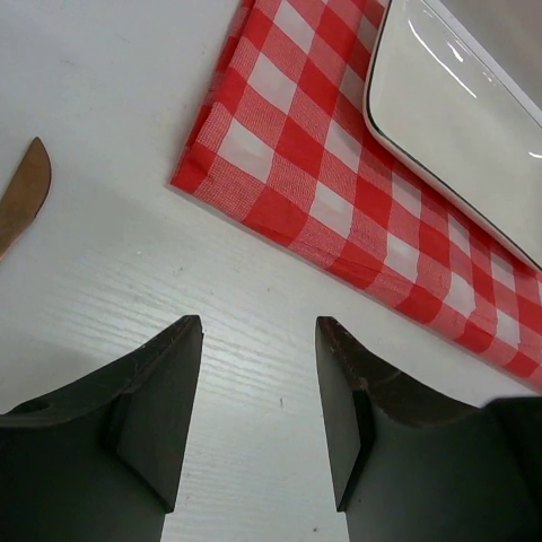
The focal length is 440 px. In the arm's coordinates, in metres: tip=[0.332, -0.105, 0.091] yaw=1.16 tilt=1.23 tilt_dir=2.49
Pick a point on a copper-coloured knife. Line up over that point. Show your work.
Copper-coloured knife: pixel (22, 202)
Where the gripper would land: (173, 349)
Gap right in the image ≈ -0.075 m
Gap up in the image ≈ 0.059 m
Image right, in the arm's axes = (cos(yaw), sin(yaw)) = (cos(1.16), sin(1.16)) = (0.399, 0.917)
Image up, in the arm's axes = (-sin(yaw), cos(yaw)) = (-0.917, 0.399)
Move = gap right × image right + gap up × image up = -0.075 × (0.399, 0.917) + 0.059 × (-0.917, 0.399) = (-0.084, -0.045) m
Target = tip + move = (0.332, -0.105) + (-0.084, -0.045) = (0.248, -0.150) m
Distance to move = √((-0.084)² + (-0.045)²) = 0.095 m
Already lined up (within 0.02 m)? 0.095 ≥ 0.02, so no
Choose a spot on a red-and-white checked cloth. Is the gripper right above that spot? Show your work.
Red-and-white checked cloth: pixel (282, 155)
Where the gripper would land: (173, 349)
Gap right in the image ≈ 0.051 m
Gap up in the image ≈ 0.113 m
Image right, in the arm's axes = (cos(yaw), sin(yaw)) = (cos(1.16), sin(1.16)) = (0.399, 0.917)
Image up, in the arm's axes = (-sin(yaw), cos(yaw)) = (-0.917, 0.399)
Move = gap right × image right + gap up × image up = 0.051 × (0.399, 0.917) + 0.113 × (-0.917, 0.399) = (-0.083, 0.092) m
Target = tip + move = (0.332, -0.105) + (-0.083, 0.092) = (0.249, -0.013) m
Distance to move = √((-0.083)² + 0.092²) = 0.124 m
Lined up (within 0.02 m)? 0.124 ≥ 0.02, so no
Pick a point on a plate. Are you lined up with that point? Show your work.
Plate: pixel (438, 107)
Where the gripper would land: (173, 349)
Gap right in the image ≈ 0.220 m
Gap up in the image ≈ 0.219 m
Image right, in the arm's axes = (cos(yaw), sin(yaw)) = (cos(1.16), sin(1.16)) = (0.399, 0.917)
Image up, in the arm's axes = (-sin(yaw), cos(yaw)) = (-0.917, 0.399)
Move = gap right × image right + gap up × image up = 0.220 × (0.399, 0.917) + 0.219 × (-0.917, 0.399) = (-0.113, 0.289) m
Target = tip + move = (0.332, -0.105) + (-0.113, 0.289) = (0.219, 0.184) m
Distance to move = √((-0.113)² + 0.289²) = 0.310 m
Lined up (within 0.02 m)? 0.310 ≥ 0.02, so no
